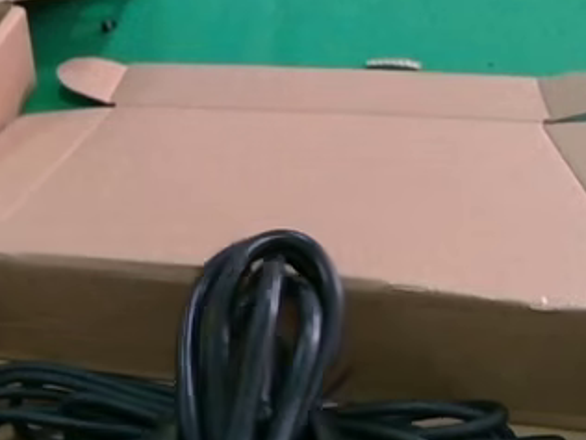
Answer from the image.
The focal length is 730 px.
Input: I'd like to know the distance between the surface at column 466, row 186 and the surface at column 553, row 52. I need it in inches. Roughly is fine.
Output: 7 in
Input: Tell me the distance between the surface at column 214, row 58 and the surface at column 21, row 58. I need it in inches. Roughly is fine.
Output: 5 in
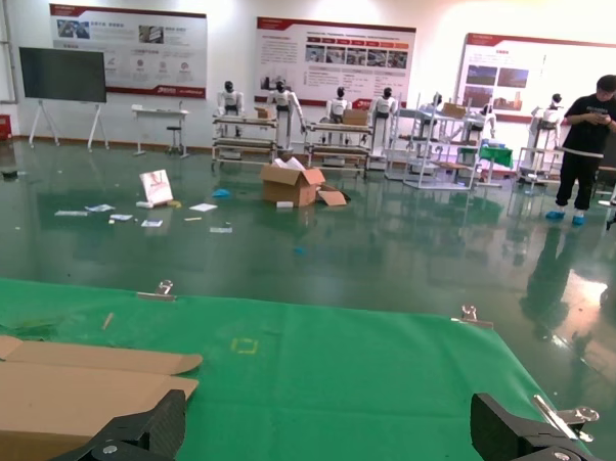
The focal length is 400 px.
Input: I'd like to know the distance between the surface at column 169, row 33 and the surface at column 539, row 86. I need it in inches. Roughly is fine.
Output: 252 in
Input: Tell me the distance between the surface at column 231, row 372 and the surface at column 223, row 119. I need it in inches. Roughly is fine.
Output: 267 in
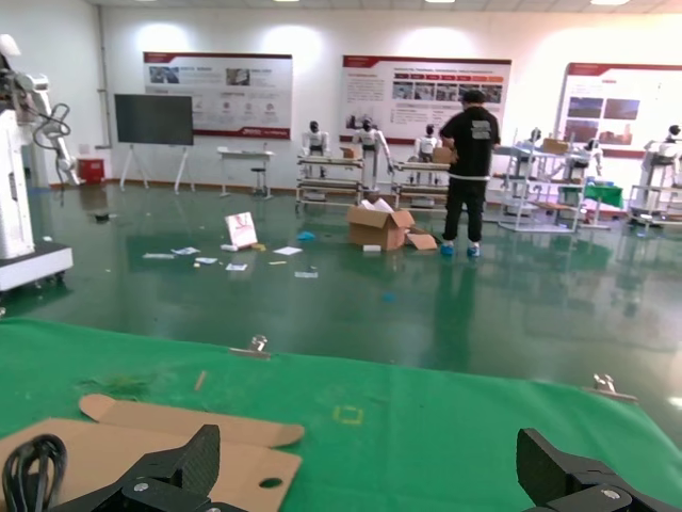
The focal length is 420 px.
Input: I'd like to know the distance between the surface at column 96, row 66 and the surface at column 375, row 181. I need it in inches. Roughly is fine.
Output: 209 in
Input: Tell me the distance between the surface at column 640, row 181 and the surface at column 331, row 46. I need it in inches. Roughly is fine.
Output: 215 in
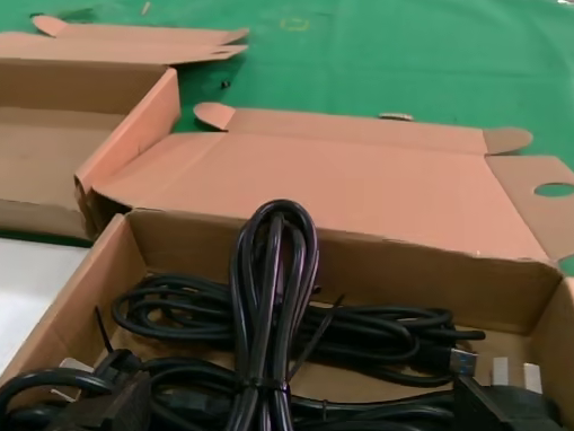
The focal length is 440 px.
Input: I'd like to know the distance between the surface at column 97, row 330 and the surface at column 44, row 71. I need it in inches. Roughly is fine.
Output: 12 in
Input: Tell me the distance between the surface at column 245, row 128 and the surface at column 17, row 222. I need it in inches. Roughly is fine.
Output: 8 in
